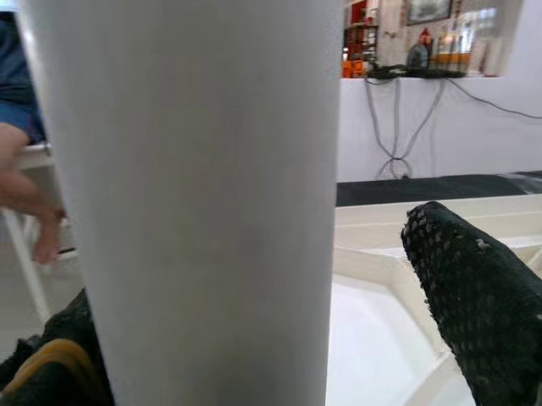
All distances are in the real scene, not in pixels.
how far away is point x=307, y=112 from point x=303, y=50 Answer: Straight line: 0.9cm.
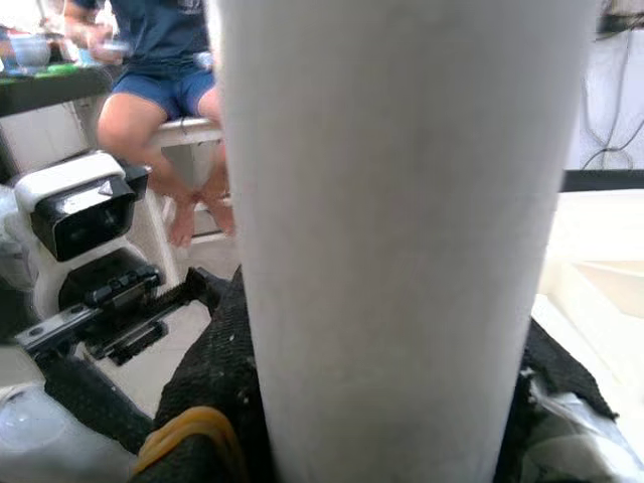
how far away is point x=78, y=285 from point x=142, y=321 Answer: Straight line: 3.4cm.
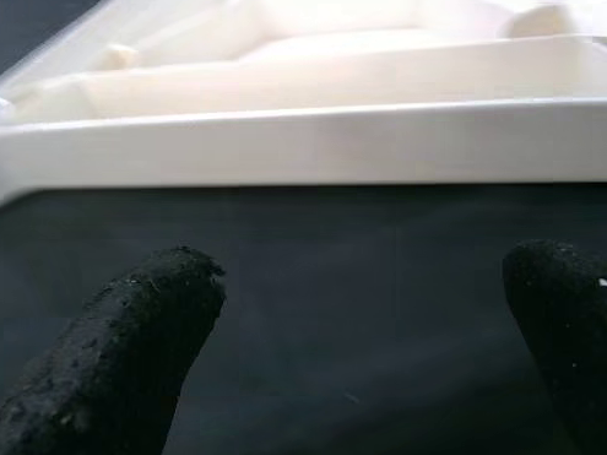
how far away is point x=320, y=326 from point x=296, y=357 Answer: Straight line: 1.3cm.
